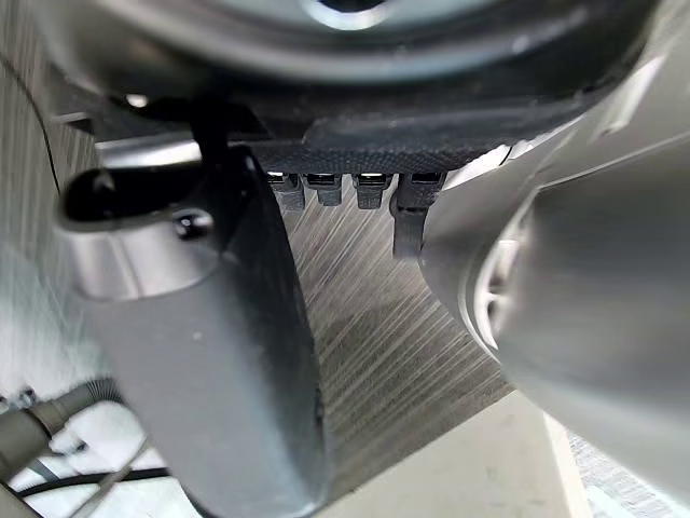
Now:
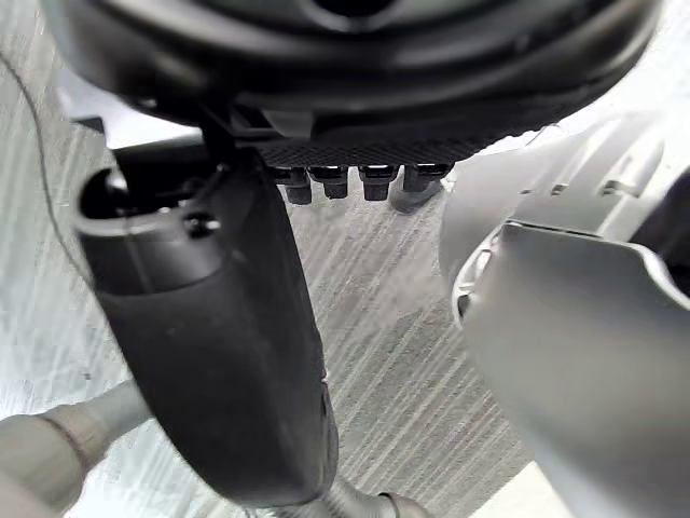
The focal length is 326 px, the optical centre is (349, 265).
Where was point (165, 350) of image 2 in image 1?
on the gripper
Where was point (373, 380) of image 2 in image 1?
hidden
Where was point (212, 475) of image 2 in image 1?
on the gripper
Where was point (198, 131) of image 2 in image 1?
moved
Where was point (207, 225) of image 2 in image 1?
on the gripper
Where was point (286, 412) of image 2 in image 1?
on the gripper
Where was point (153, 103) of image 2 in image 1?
on the gripper
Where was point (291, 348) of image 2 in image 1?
on the gripper
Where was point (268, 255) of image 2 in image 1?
on the gripper
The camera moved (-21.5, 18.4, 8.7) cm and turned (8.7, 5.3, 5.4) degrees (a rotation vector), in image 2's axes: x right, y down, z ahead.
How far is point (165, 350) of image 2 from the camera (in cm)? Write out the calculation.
In image 1: it moves with the camera, so can't triangulate
Depth ~ 5.1 cm
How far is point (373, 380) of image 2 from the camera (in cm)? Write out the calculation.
In image 1: hidden, so can't triangulate
Depth ~ 77.0 cm
